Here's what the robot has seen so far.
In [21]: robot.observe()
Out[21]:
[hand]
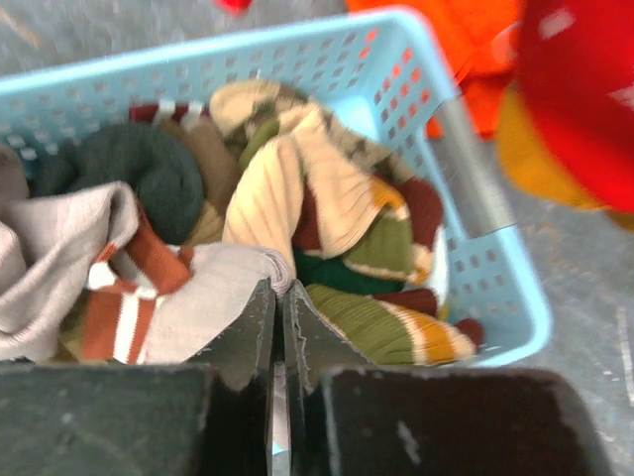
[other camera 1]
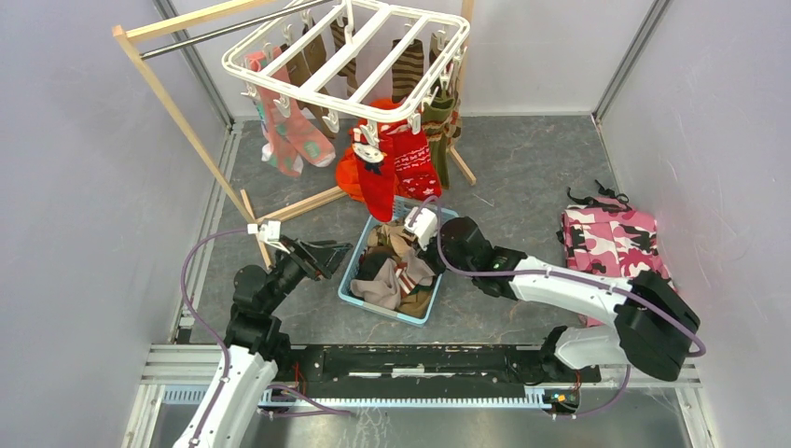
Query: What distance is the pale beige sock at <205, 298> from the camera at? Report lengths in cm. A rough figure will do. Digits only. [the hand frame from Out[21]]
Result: 18
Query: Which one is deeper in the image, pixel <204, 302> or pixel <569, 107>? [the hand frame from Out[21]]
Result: pixel <204, 302>
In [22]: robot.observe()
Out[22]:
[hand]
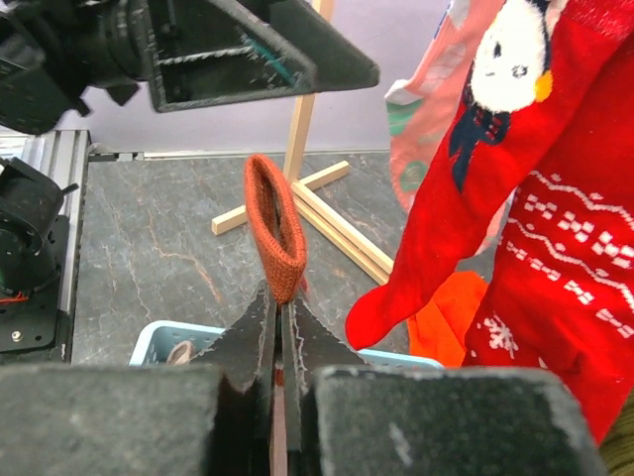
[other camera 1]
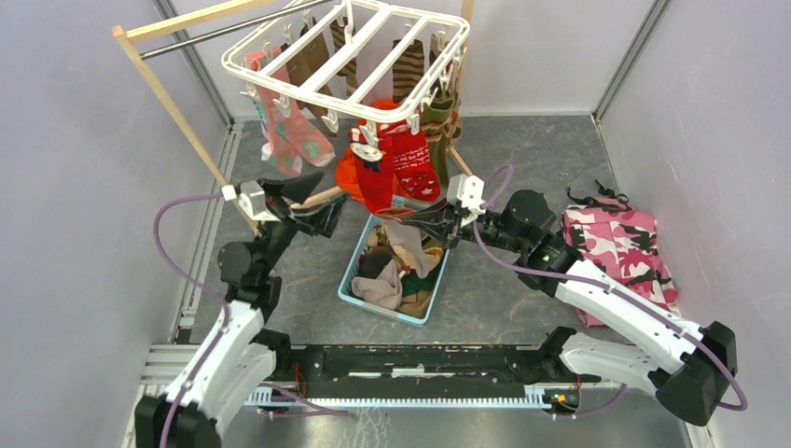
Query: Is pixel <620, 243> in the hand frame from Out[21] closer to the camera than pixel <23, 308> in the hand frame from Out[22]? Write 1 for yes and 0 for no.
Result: 1
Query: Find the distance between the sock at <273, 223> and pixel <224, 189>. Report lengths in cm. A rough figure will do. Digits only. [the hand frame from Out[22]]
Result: 56
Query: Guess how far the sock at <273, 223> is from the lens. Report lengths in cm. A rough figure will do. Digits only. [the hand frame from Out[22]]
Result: 13
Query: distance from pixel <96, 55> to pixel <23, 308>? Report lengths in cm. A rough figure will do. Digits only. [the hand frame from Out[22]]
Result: 32
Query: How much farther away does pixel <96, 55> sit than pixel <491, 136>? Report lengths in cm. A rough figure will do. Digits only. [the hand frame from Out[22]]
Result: 9
